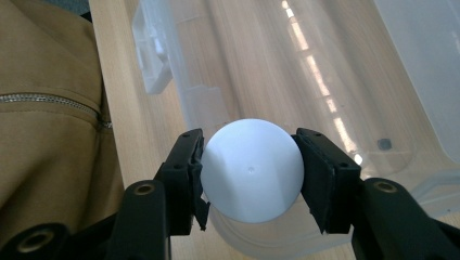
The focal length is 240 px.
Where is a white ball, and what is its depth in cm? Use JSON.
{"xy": [251, 158], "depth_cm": 7.9}
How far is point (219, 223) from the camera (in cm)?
21.6
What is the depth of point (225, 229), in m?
0.215
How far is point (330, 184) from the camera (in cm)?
6.9
